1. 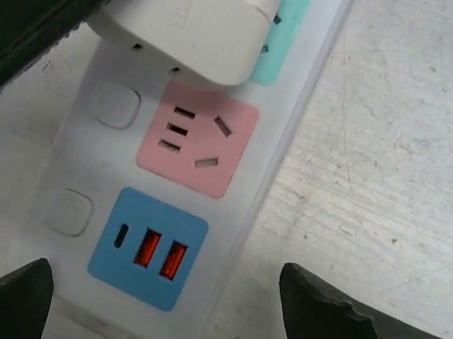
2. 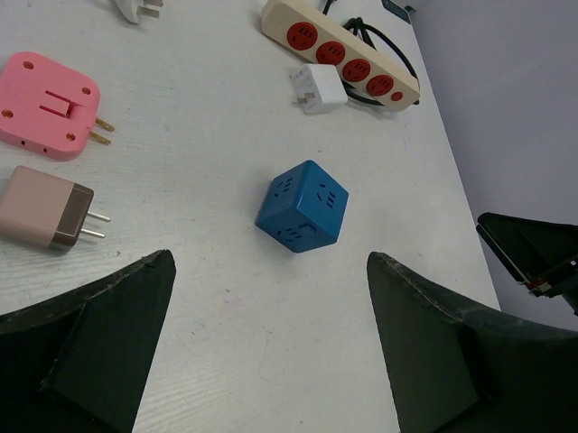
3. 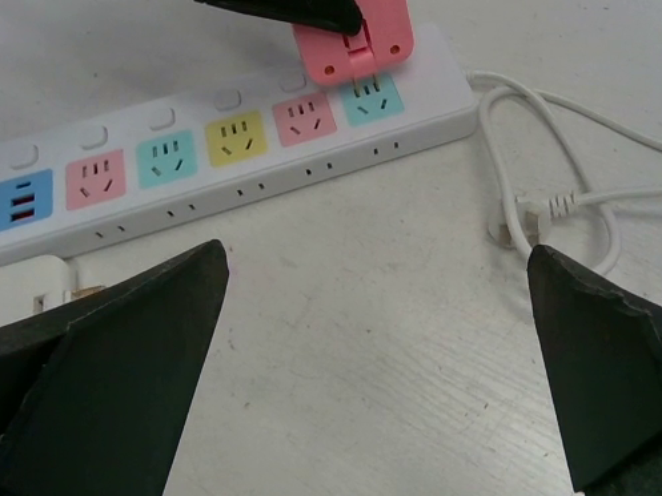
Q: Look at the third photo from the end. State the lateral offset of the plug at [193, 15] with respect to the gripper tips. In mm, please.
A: 9 millimetres right
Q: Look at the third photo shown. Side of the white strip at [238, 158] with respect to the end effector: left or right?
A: left
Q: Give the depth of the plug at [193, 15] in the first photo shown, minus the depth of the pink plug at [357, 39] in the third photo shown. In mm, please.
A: -180 millimetres
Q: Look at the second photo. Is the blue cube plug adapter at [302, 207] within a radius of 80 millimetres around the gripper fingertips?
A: no
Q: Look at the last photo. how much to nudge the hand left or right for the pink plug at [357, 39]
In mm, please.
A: 17 millimetres left
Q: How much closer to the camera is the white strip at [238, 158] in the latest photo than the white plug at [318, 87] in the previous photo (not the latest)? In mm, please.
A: 111 millimetres
